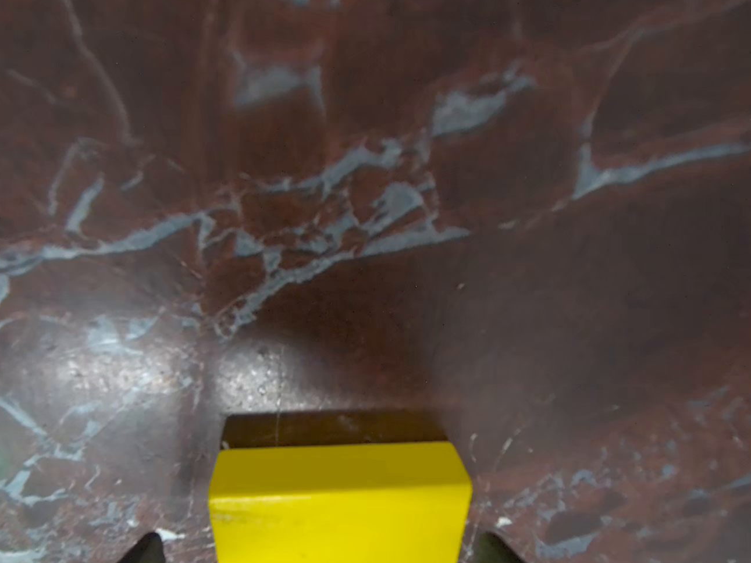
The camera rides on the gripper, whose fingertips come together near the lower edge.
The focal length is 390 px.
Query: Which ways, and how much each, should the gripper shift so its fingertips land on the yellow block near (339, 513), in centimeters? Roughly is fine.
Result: I can touch the yellow block near (339, 513) with my fingertips by moving 0 centimeters right, 1 centimeter up and 0 centimeters forward.
